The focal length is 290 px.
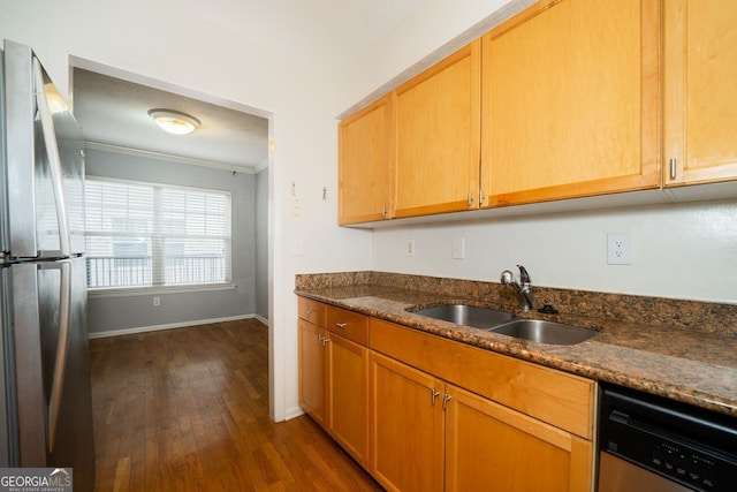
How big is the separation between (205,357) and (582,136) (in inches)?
148

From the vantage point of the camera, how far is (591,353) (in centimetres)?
82

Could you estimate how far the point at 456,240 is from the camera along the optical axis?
1.84 meters

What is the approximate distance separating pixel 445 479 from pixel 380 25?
2.36 meters

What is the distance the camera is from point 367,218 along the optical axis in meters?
2.02

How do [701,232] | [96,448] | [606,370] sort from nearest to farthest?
1. [606,370]
2. [701,232]
3. [96,448]

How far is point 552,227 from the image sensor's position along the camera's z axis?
4.69 feet

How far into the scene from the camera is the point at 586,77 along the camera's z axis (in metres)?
1.03

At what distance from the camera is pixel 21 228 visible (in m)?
0.81

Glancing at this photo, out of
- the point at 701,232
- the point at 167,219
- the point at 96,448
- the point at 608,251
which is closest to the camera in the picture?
the point at 701,232

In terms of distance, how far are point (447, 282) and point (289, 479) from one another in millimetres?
1390

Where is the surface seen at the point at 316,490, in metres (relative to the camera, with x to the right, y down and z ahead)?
(-0.26, 1.22, 1.46)

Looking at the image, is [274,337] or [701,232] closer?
[701,232]

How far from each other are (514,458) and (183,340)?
415cm

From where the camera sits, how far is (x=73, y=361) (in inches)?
44.3

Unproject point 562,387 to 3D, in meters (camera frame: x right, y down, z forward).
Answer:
(0.53, 0.39, 0.80)

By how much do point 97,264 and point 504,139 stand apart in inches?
198

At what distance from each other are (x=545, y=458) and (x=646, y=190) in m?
0.88

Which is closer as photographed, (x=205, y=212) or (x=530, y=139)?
(x=530, y=139)

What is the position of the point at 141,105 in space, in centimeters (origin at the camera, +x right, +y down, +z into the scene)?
(-219, -135, 282)

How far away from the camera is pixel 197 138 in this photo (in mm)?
3689

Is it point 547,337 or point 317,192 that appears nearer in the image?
point 547,337

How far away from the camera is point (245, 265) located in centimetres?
494
